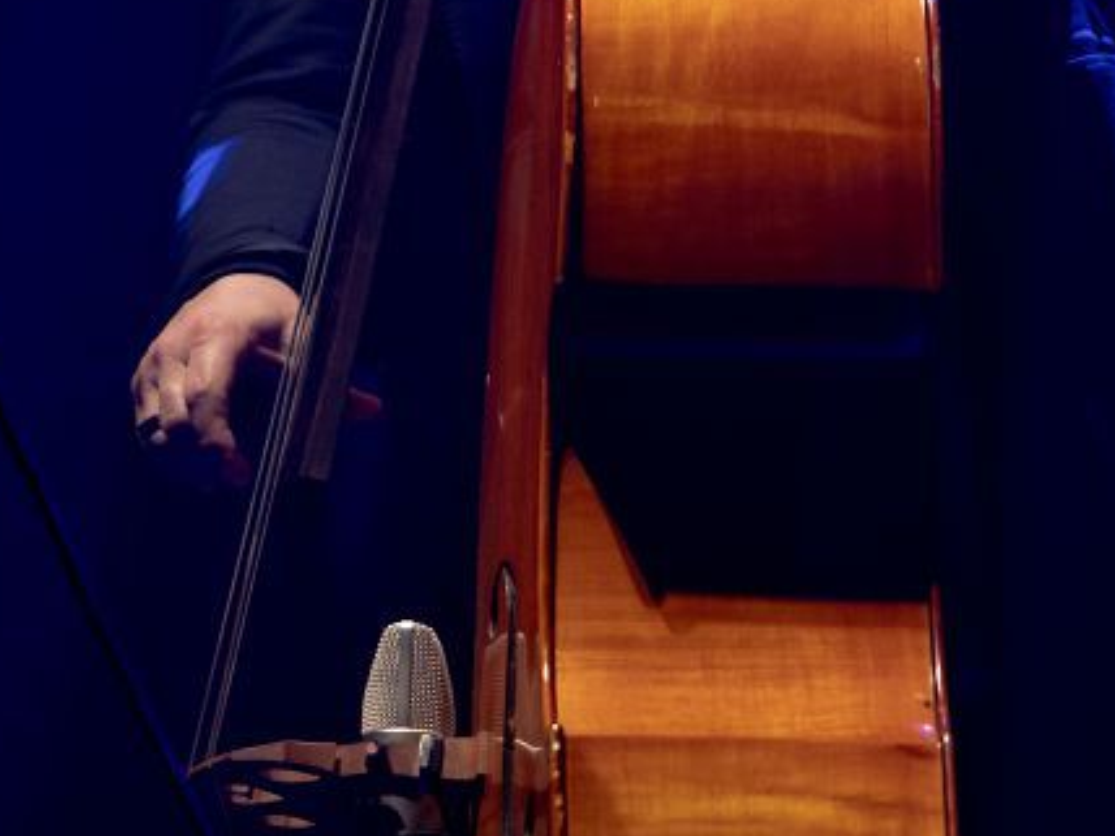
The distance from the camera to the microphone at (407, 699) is 1.34 metres.
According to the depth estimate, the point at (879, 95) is 1.19 metres from the camera.
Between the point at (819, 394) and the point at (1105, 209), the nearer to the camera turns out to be the point at (819, 394).
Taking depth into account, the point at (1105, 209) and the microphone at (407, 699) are 0.51 metres apart.
